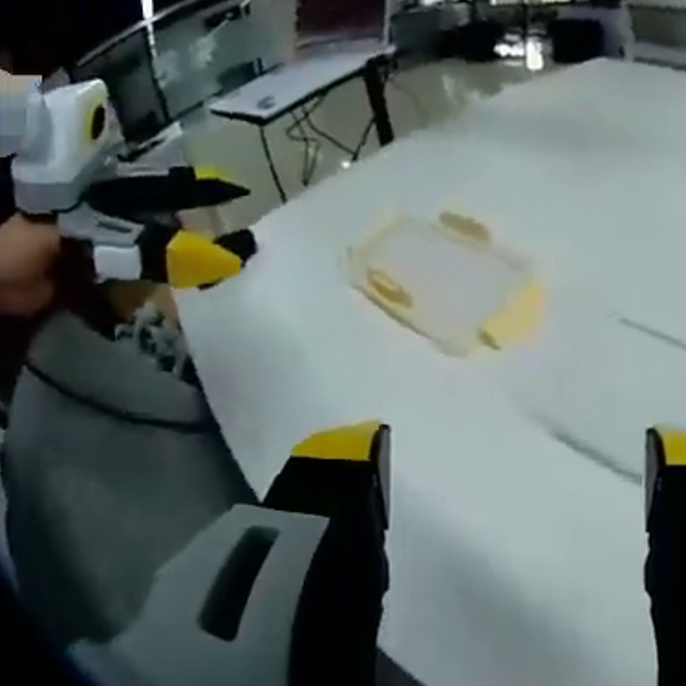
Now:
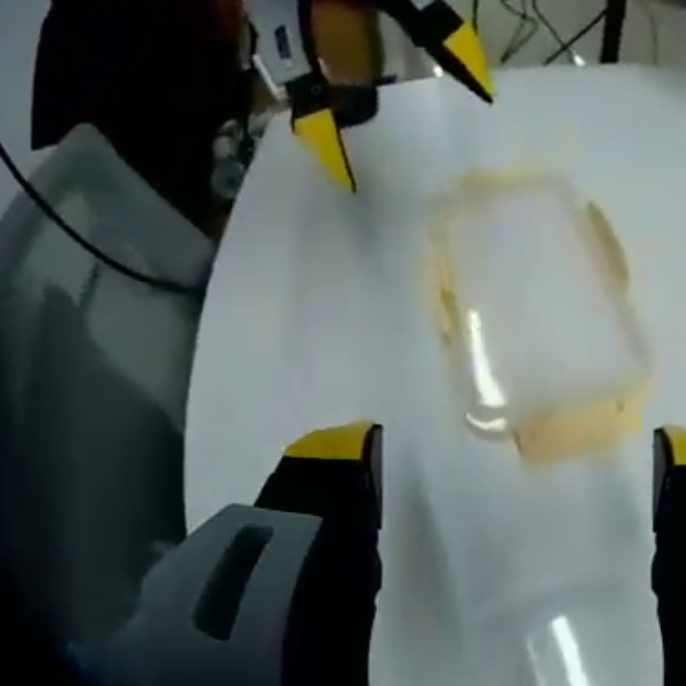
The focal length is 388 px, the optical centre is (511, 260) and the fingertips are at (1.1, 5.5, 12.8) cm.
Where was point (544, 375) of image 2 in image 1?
[474, 304]
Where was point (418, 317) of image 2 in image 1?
[381, 327]
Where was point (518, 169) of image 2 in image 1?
[379, 229]
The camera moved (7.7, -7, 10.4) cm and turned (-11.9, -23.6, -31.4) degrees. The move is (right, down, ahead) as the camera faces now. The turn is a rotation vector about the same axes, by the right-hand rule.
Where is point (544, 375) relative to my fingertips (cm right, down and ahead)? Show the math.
Same point in image 1: (474, 304)
Lens distortion: small
Corrected for the turn = (474, 304) rotated by (11.9, 23.6, 31.4) degrees = (634, 244)
Parallax in y = 244 − 375 = -131 px
Pixels from centre = 244 − 260 = -16 px
Depth = (focal length × move down − pixels from centre × move ahead) / parallax = (388 × (-7) − (-16) × 10.4) / (-131) = (-2716 − (-166.4)) / (-131) = -2549.6 / (-131) = 19.5 cm
Right of the camera ≈ 1.7 cm
Down from the camera ≈ 6.0 cm
Offset = (right, down, depth) − fingertips = (1.7, 6.0, 19.5) − (1.1, 5.5, 12.8) = (0.6, 0.5, 6.7) cm
Between the fingers? no
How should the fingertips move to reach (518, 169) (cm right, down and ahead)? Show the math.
Same point in image 1: (379, 229)
Lens distortion: too large to triangulate
Depth by eye ≈ 30.3 cm
Right of the camera ≈ 0.6 cm
Down from the camera ≈ -7.3 cm
Offset = (right, down, depth) − fingertips = (0.6, -7.3, 30.3) − (1.1, 5.5, 12.8) = (-0.5, -12.8, 17.5) cm
Between the fingers? no
